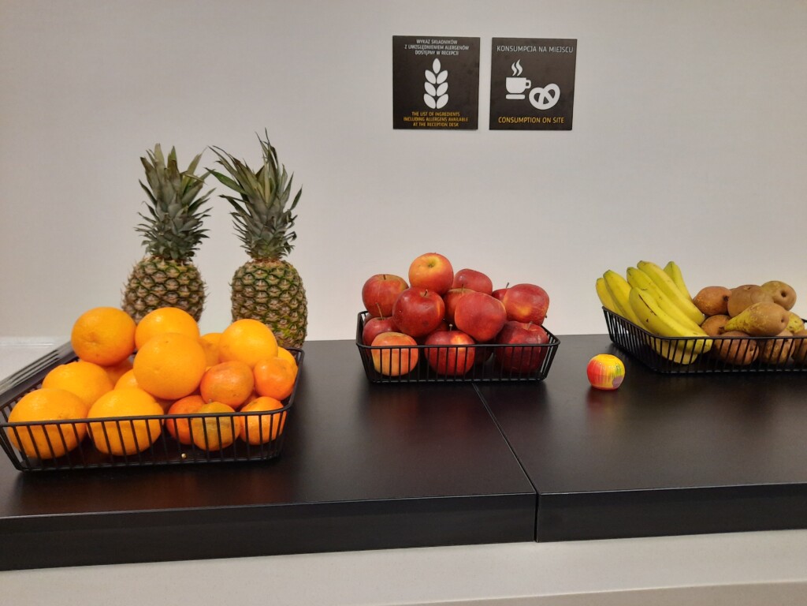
check: width of the orange seen at 50,432 < 3.8 cm? Answer yes or no. -> no
Give the true size of the black wire basket seen at 456,361 along its longest axis. No need to be exact. -> 27 cm
Determine the length of the pineapple seen at 265,245. No need to be exact. -> 35 cm
Length of the basket with apples seen at 452,327? No need to be exact. -> 28 cm
